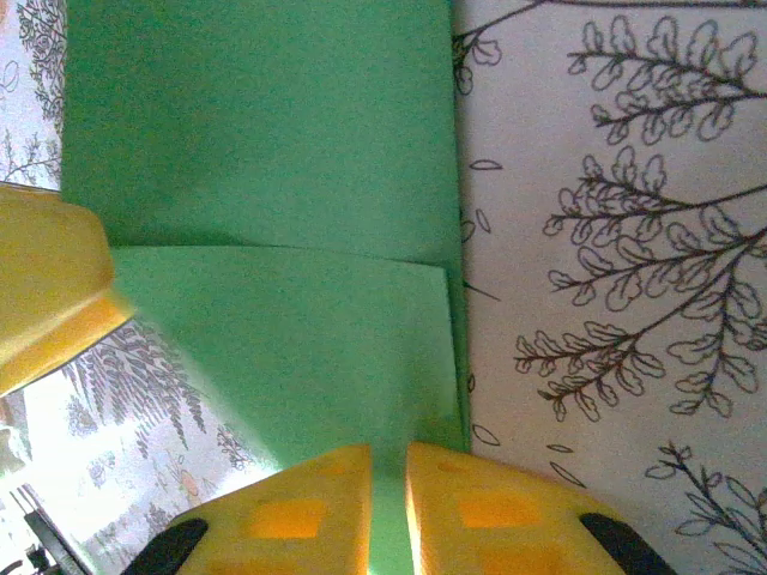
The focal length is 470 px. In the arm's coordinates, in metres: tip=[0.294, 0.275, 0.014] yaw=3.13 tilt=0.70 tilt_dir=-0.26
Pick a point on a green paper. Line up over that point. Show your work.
Green paper: at (265, 157)
Where the gripper would land: (395, 463)
Gap right in the picture ≈ -0.030 m
Gap up in the picture ≈ 0.060 m
Picture right, in the arm's axes = (cos(yaw), sin(yaw)) = (cos(3.13), sin(3.13)) = (-1.000, 0.012)
Picture up, in the arm's axes = (-sin(yaw), cos(yaw)) = (-0.012, -1.000)
Move = gap right × picture right + gap up × picture up = -0.030 × (-1.000, 0.012) + 0.060 × (-0.012, -1.000) = (0.029, -0.060) m
Goal = tip + move = (0.294, 0.275) + (0.029, -0.060) = (0.323, 0.215) m
Distance to move = √(0.029² + (-0.060)²) = 0.067 m
Lined up to begin with (within 0.02 m)? 0.067 ≥ 0.02, so no
